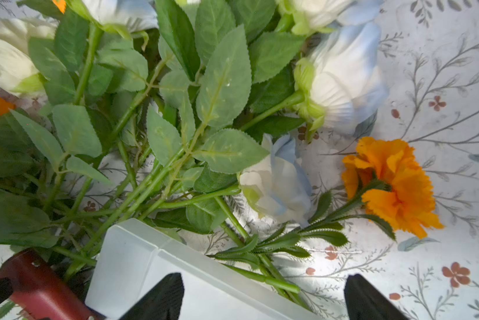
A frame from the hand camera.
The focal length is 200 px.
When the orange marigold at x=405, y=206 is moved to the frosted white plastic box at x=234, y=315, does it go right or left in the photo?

left

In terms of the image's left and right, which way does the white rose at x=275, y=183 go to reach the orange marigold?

right

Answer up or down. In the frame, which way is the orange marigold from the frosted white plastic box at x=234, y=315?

up

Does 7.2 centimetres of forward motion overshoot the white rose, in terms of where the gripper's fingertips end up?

yes

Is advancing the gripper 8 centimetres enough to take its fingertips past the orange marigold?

yes

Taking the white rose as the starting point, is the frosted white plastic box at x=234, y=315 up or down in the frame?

down

